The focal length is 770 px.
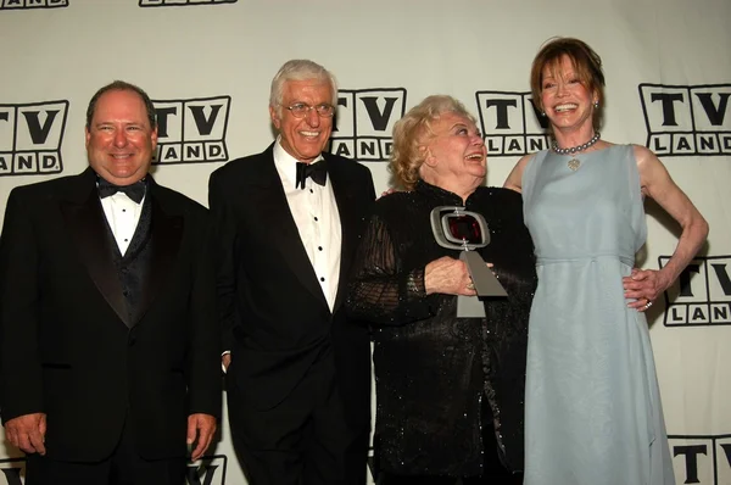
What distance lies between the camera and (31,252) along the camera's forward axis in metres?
2.32

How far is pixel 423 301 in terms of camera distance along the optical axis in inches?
88.9

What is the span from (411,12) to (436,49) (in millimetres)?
221

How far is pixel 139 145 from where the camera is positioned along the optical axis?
252 cm

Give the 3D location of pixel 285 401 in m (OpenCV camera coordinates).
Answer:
(-0.27, 0.53, 2.59)

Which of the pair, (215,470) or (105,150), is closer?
(105,150)

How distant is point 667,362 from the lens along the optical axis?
3732 millimetres

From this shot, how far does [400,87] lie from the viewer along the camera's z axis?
3.75m

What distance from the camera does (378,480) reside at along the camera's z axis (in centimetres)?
262

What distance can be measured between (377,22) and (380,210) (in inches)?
65.4

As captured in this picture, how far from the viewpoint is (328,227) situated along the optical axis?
275 centimetres

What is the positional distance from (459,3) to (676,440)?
237cm

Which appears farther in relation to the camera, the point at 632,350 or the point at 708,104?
the point at 708,104

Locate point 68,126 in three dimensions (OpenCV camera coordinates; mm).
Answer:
(-1432, -561, 3734)

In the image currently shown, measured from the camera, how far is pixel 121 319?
2.32 metres

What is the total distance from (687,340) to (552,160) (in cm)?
159

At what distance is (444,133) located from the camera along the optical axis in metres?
2.55

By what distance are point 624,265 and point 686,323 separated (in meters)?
1.47

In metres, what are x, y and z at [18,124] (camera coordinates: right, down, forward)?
(-1.67, -0.57, 3.73)

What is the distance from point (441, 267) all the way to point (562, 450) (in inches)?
27.2
